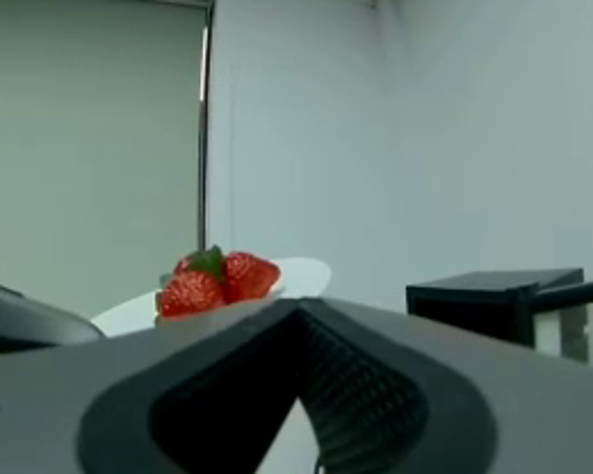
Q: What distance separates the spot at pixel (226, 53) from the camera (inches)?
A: approx. 58.8 in
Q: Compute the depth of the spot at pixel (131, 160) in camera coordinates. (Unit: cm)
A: approx. 154.8 cm
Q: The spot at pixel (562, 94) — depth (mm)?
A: approx. 975 mm
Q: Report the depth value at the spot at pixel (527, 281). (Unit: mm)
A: approx. 810 mm
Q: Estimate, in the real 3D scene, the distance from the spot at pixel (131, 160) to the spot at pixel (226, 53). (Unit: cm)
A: approx. 70.7 cm
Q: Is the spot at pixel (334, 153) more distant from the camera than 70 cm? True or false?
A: true
